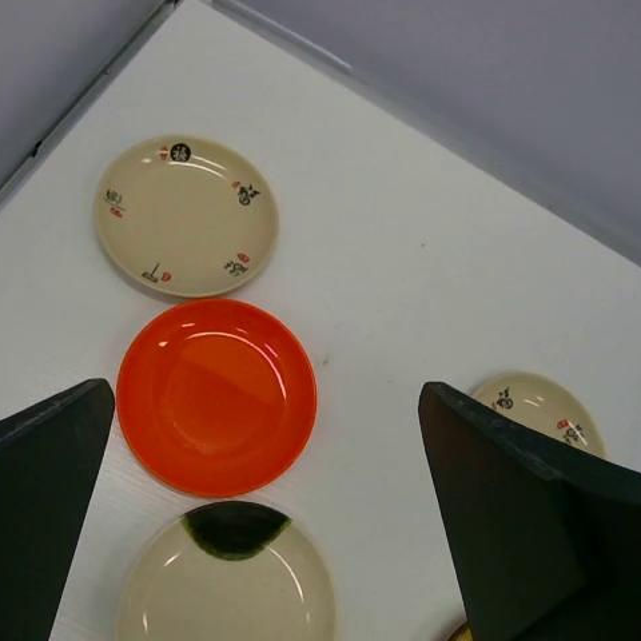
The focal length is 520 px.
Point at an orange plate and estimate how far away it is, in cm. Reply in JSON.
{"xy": [215, 387], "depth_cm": 40.7}
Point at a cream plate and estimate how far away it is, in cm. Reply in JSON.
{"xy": [529, 399], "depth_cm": 47.5}
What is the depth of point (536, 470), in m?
0.082
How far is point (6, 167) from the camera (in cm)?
43.7
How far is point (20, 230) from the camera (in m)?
0.411
